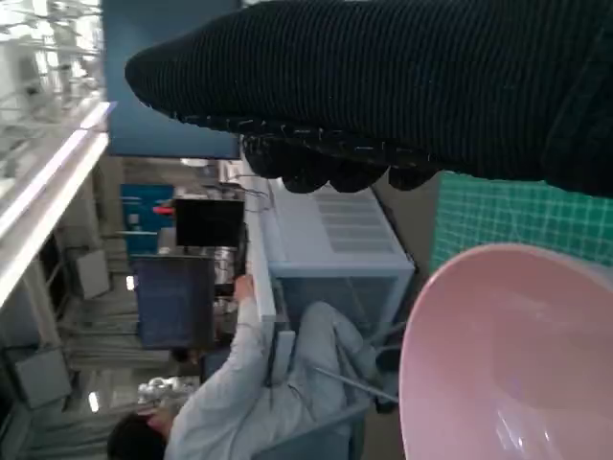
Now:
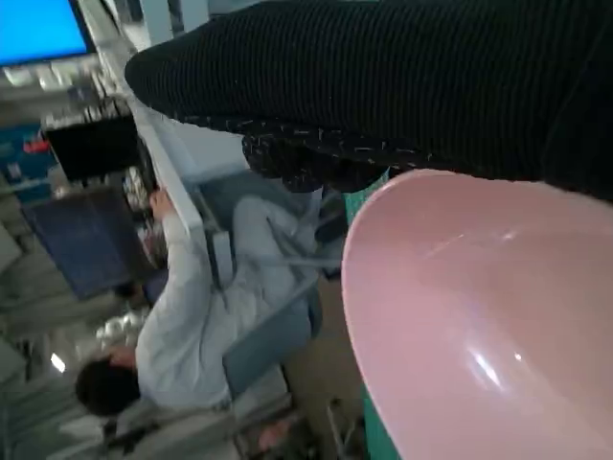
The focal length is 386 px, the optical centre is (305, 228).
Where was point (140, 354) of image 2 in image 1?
[178, 423]
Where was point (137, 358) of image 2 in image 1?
[173, 427]
